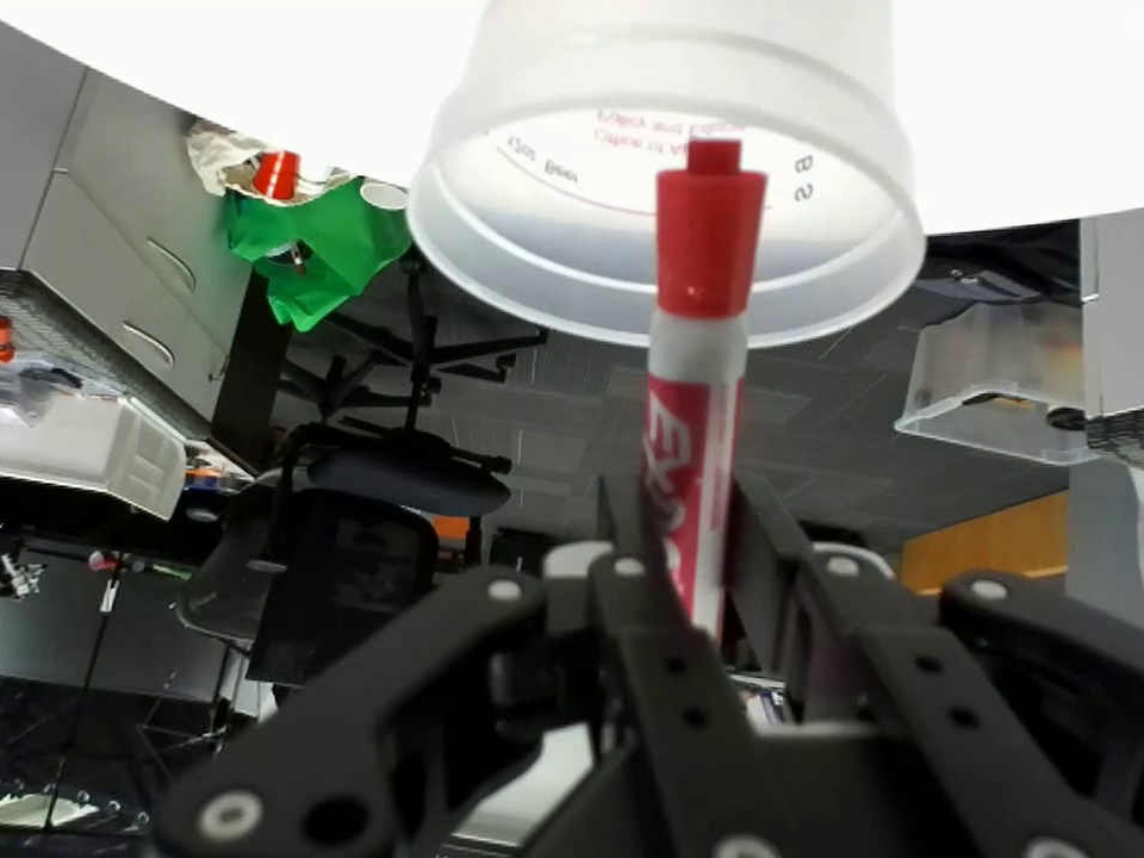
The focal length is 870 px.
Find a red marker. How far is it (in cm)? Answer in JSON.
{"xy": [709, 192], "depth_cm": 13.7}
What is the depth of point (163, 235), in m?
1.526
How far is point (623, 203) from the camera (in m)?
0.201
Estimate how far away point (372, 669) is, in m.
0.104
